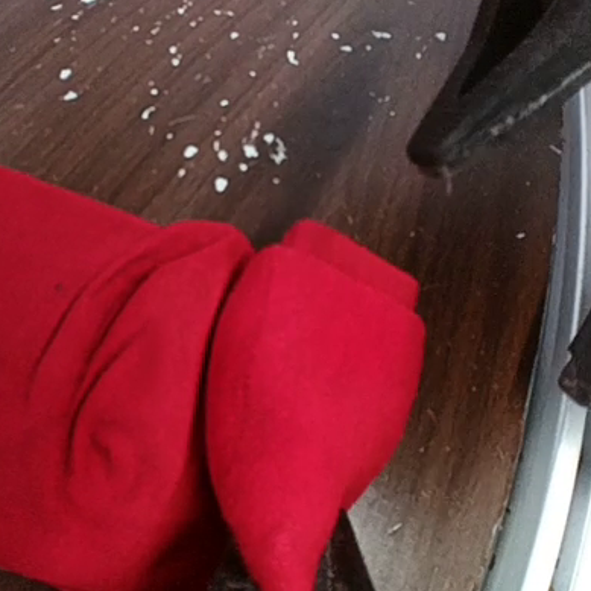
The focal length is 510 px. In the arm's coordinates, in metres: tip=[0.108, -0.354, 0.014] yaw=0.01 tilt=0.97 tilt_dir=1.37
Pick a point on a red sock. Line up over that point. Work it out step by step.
Red sock: pixel (0, 333)
Where the gripper would land: (291, 528)
Gap right in the image ≈ -0.063 m
Gap up in the image ≈ 0.034 m
Image right, in the arm's axes = (cos(yaw), sin(yaw)) = (cos(0.01), sin(0.01)) = (1.000, 0.010)
Image up, in the arm's axes = (-sin(yaw), cos(yaw)) = (-0.010, 1.000)
Move = gap right · image right + gap up · image up = -0.063 · (1.000, 0.010) + 0.034 · (-0.010, 1.000) = (-0.063, 0.033) m
New position = tip + move = (0.108, -0.354) + (-0.063, 0.033) = (0.045, -0.321) m
Distance to move = √((-0.063)² + 0.033²) = 0.071 m
Already lined up (within 0.02 m)? 0.071 ≥ 0.02, so no
